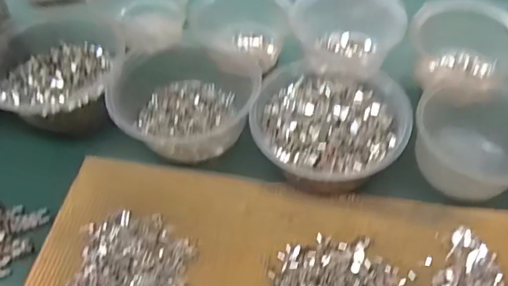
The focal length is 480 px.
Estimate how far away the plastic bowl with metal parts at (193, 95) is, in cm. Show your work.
Edge pixels: (105, 90), (260, 90)
Real span ~ 15.2 cm
Span in pixels = 260 - 105 = 155 px
Distance from the camera = focal length * real span / span in pixels = 480 * 15.2 / 155 = 47.1 cm
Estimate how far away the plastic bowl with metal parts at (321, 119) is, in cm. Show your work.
Edge pixels: (248, 124), (413, 124)
Real span ~ 15.3 cm
Span in pixels = 413 - 248 = 165 px
Distance from the camera = focal length * real span / span in pixels = 480 * 15.3 / 165 = 44.5 cm
